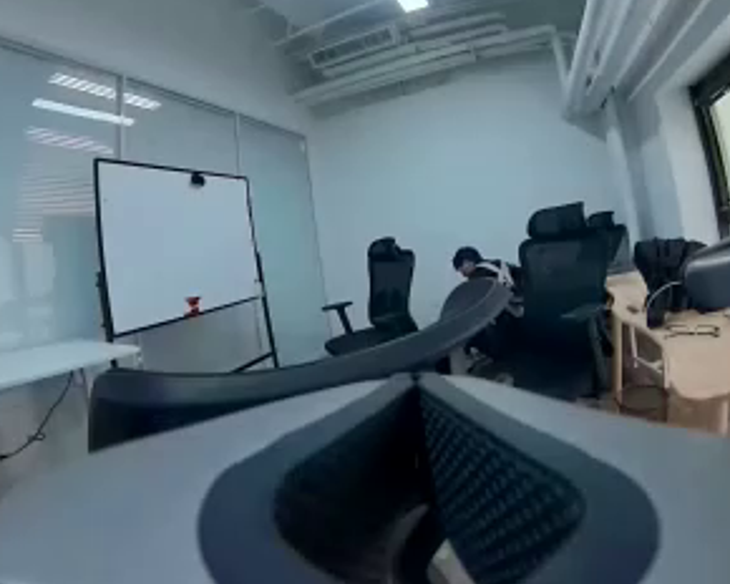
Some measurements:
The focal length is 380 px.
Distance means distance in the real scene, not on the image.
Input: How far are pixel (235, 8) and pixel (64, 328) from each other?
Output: Straight line: 2.92 m.
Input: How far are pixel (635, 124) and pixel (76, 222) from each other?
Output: Straight line: 4.21 m.
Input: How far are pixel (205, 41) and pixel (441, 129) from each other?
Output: Straight line: 2.26 m.
